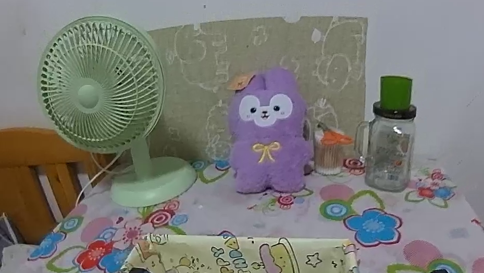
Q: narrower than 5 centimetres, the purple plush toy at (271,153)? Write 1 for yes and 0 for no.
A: 0
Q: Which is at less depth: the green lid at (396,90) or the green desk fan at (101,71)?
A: green desk fan
